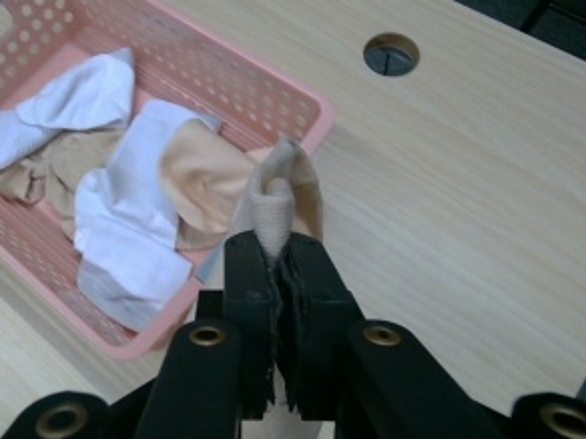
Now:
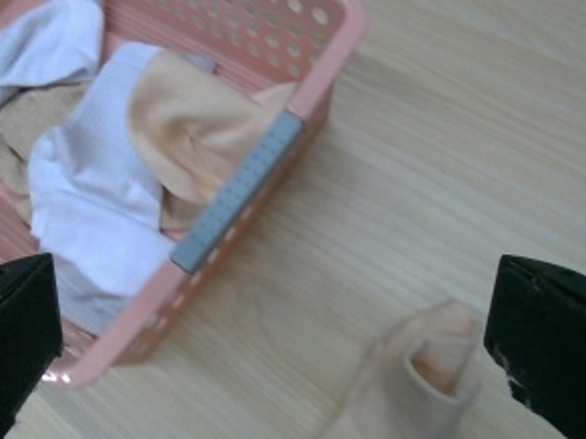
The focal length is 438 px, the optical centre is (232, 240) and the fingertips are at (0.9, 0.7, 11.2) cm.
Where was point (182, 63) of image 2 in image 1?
[202, 131]
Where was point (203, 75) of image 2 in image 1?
[217, 140]
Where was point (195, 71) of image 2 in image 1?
[212, 137]
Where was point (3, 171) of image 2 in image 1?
[52, 196]
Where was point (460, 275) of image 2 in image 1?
[395, 295]
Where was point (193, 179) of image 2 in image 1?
[204, 214]
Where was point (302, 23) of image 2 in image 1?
[290, 106]
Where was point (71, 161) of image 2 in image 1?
[111, 194]
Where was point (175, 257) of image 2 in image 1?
[197, 274]
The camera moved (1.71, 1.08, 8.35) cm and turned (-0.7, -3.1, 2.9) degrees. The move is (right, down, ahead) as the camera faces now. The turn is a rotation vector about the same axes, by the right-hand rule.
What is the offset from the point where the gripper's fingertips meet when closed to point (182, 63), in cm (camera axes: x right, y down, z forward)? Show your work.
In image 1: (202, 131)
Lens distortion: small
With the camera's turn undone = (202, 131) rotated by (0.7, 3.1, -2.9) degrees = (220, 127)
Parallax in y = 127 − 63 = 64 px
Pixels from centre = 127 − 240 = -113 px
Depth = (focal length × move down − pixels from centre × move ahead) ÷ parallax = (438 × 1.08 − (-113) × 8.35) ÷ 64 = (473.04 − (-943.55)) ÷ 64 = 1416.59 ÷ 64 = 22.1 cm
Right of the camera = (x − centre x) × depth ÷ focal length = (182 − 232) × 22.1 ÷ 438 = -2.5 cm
Down from the camera = (y − centre y) × depth ÷ focal length = (63 − 240) × 22.1 ÷ 438 = -8.9 cm
From the fingertips = (right, down, depth) − fingertips = (-2.5, -8.9, 22.1) − (0.9, 0.7, 11.2) = (-3.4, -9.6, 10.9) cm
If I closed now, would that point be between the fingertips? no
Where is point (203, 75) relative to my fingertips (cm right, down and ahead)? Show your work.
In image 1: (217, 140)
Lens distortion: small
With the camera's turn undone = (217, 140) rotated by (0.7, 3.1, -2.9) degrees = (235, 135)
Parallax in y = 135 − 75 = 60 px
Pixels from centre = 135 − 240 = -105 px
Depth = (focal length × move down − pixels from centre × move ahead) ÷ parallax = (438 × 1.08 − (-105) × 8.35) ÷ 60 = (473.04 − (-876.75)) ÷ 60 = 1349.79 ÷ 60 = 22.5 cm
Right of the camera = (x − centre x) × depth ÷ focal length = (203 − 232) × 22.5 ÷ 438 = -1.5 cm
Down from the camera = (y − centre y) × depth ÷ focal length = (75 − 240) × 22.5 ÷ 438 = -8.5 cm
From the fingertips = (right, down, depth) − fingertips = (-1.5, -8.5, 22.5) − (0.9, 0.7, 11.2) = (-2.4, -9.2, 11.3) cm
If I closed now, would that point be between the fingertips? no
